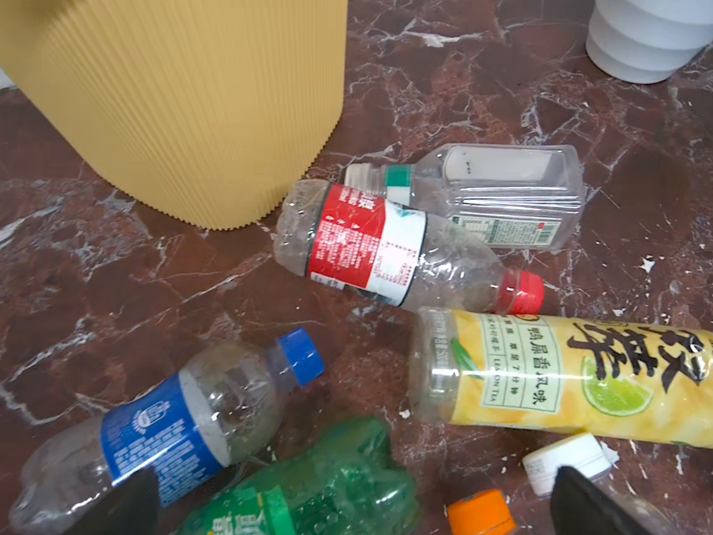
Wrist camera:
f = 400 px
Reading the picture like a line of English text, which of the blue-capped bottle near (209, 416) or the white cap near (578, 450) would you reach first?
The blue-capped bottle.

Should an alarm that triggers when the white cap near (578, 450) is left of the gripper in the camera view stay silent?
Yes.

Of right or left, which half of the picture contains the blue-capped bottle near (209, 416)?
Left.

